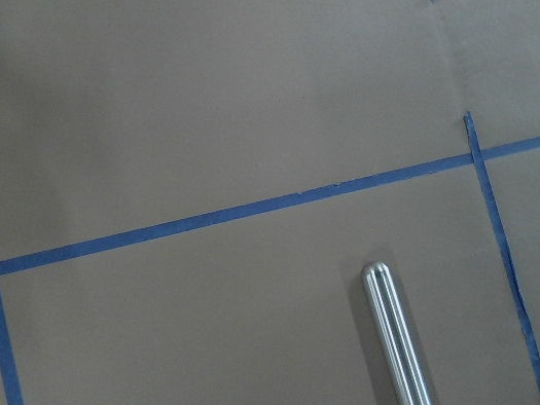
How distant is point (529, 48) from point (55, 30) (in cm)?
41.5

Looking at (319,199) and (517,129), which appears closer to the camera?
(319,199)

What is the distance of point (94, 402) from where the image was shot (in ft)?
1.10

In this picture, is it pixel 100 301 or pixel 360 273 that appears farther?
pixel 360 273

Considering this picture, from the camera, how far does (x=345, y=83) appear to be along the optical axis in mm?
407

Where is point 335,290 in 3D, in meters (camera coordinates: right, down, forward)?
(0.053, 0.070, 0.381)

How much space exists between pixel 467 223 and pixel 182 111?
0.845 feet

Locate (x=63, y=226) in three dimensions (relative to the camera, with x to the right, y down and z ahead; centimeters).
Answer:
(-15.0, 1.8, 34.7)

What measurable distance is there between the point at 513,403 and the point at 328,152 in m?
0.26

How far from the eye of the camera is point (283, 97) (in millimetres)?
395

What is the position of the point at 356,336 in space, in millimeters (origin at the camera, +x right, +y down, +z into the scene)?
(69, 107, 379)

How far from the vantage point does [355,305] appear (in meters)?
0.38

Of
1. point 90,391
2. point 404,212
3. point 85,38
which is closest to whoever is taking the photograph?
point 90,391

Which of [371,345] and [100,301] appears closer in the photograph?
[100,301]

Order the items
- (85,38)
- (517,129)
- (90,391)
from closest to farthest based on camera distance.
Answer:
(90,391)
(85,38)
(517,129)

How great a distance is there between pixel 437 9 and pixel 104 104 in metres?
0.30

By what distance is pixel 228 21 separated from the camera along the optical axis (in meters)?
0.39

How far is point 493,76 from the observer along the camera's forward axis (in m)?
0.44

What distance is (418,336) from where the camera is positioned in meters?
0.39

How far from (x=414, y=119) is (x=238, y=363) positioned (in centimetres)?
25.1

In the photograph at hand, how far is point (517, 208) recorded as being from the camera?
0.42m

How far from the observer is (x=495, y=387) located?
15.62 inches

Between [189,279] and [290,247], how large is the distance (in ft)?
0.27
